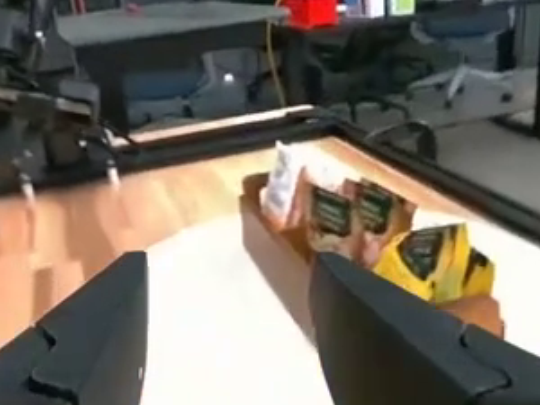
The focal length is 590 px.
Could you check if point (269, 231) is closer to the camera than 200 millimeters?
no
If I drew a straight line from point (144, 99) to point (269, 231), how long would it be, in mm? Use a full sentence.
The estimated distance from point (269, 231) to point (144, 99) is 2984 millimeters.
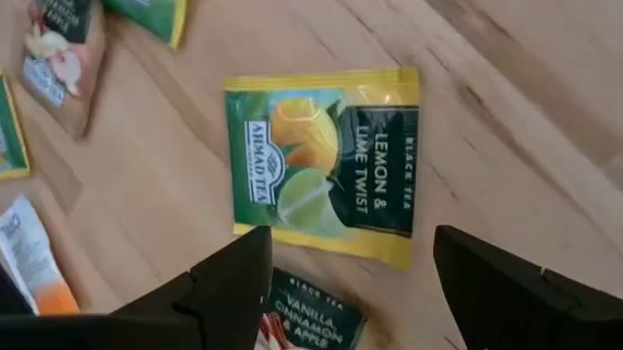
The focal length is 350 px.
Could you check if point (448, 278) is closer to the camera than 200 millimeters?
yes
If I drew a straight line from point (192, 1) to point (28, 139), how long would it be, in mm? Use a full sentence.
The estimated distance from point (28, 139) to point (192, 1) is 153 millimeters.
